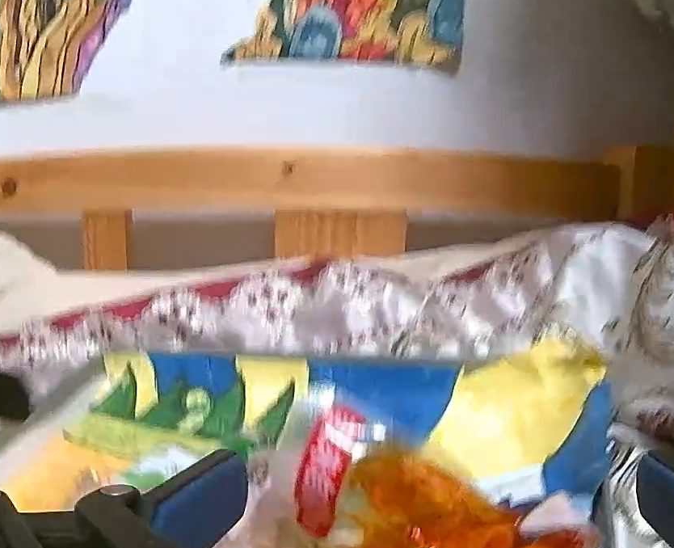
point column 225, row 153 depth (from camera) = 54 cm
front-most of point column 278, row 288, point column 448, row 61 = Point column 278, row 288
Distance (point column 448, row 61, point column 151, row 388) = 41 cm
less depth (point column 151, row 388 vs point column 246, row 132) = Point column 151, row 388
camera-to-point column 153, row 82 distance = 58 cm
point column 366, row 322 range from camera = 43 cm
line length point column 153, row 82 to point column 366, row 322 = 35 cm
point column 246, row 132 → point column 278, row 288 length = 21 cm
